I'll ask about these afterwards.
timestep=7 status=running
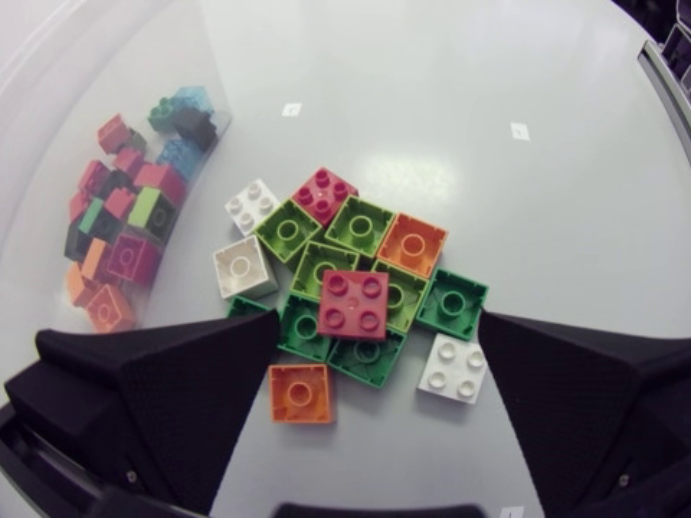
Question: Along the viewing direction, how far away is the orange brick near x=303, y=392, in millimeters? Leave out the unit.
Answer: 165

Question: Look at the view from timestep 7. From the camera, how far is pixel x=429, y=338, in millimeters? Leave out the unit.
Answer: 181

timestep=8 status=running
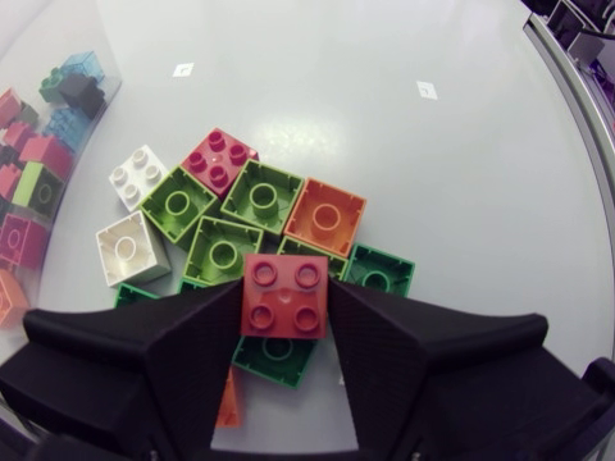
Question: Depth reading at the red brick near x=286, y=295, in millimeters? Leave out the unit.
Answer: 107

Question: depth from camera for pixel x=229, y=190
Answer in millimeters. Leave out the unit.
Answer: 144

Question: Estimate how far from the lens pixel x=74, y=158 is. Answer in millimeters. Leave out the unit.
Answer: 156

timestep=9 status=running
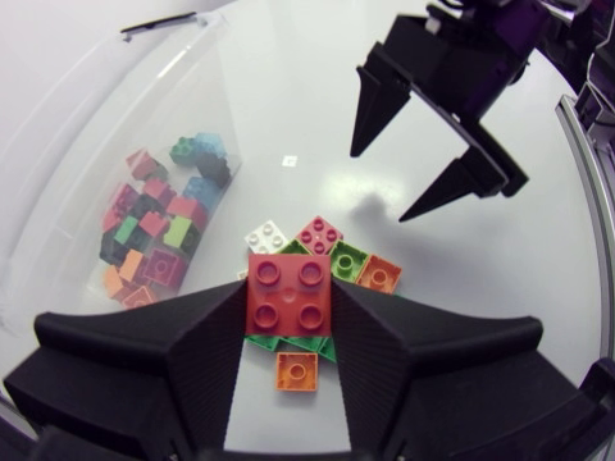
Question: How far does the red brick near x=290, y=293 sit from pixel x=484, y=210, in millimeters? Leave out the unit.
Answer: 269

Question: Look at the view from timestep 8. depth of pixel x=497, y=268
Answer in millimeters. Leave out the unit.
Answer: 157

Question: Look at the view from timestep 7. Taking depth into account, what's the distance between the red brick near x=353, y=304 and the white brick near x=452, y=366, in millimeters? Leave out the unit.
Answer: 62

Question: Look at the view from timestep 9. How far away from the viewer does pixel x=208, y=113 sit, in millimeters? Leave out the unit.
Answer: 231

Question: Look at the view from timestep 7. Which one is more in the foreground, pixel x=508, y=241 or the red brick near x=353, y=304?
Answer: red brick near x=353, y=304

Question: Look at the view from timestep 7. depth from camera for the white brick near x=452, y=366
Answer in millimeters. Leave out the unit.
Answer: 156

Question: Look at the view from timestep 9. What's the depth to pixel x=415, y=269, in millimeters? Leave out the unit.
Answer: 258

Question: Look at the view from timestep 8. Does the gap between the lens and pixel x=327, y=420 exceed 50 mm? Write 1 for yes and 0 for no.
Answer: 1

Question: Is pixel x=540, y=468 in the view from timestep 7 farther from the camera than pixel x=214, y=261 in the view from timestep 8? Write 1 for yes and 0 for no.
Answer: 0

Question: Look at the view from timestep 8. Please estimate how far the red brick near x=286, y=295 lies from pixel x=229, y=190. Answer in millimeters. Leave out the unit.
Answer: 67

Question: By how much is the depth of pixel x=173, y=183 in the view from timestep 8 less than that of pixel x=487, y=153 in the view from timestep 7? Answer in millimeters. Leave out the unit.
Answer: 79

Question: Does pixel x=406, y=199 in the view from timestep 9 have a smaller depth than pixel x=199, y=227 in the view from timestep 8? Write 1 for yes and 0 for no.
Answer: 0

